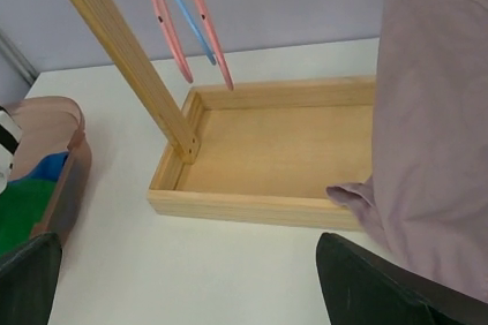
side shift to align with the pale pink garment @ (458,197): Right 25.7 centimetres.
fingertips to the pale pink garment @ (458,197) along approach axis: 18.6 centimetres.
